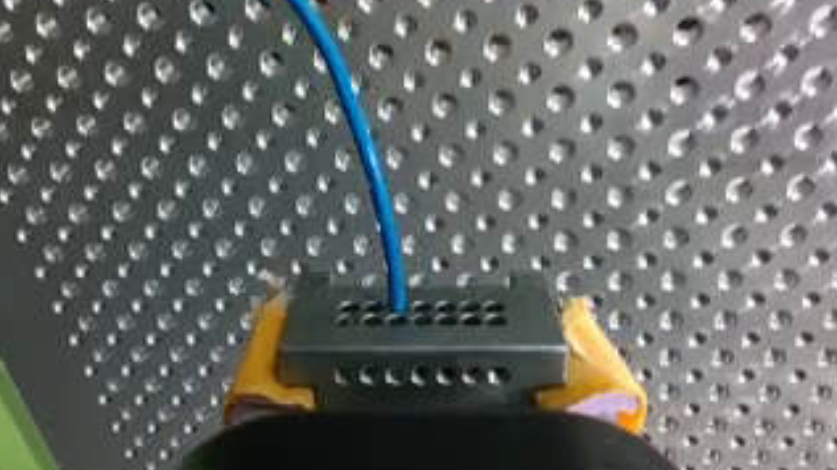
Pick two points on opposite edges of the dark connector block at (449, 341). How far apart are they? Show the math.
Physical size ≈ 4.0 cm
Opposite edges: (281, 341), (563, 341)
Size in pixels = 563 − 281 = 282 px
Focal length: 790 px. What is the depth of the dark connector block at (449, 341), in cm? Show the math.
Depth = focal length × physical size ÷ size in pixels = 790 × 4.0 ÷ 282 = 11.2 cm
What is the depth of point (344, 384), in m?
0.115
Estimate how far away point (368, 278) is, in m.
0.332
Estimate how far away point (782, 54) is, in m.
0.256
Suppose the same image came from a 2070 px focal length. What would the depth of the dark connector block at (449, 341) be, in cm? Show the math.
Depth = focal length × physical size ÷ size in pixels = 2070 × 4.0 ÷ 282 = 29.4 cm
